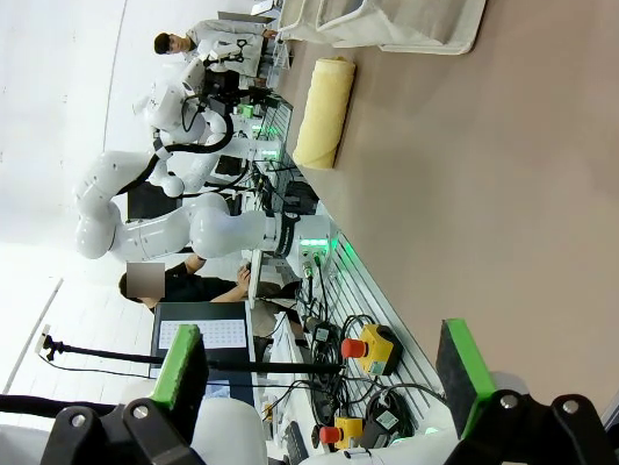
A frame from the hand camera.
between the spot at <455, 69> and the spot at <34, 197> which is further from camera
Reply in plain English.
In terms of distance to the camera, between the spot at <455, 69> and the spot at <34, 197> the larger belongs to the spot at <34, 197>.

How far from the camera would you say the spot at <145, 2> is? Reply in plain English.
The range from the camera to the spot at <145, 2> is 3.86m.

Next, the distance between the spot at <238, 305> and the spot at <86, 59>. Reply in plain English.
A straight line from the spot at <238, 305> to the spot at <86, 59> would be 3.76m long.

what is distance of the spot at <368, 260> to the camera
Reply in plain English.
The depth of the spot at <368, 260> is 0.61m.

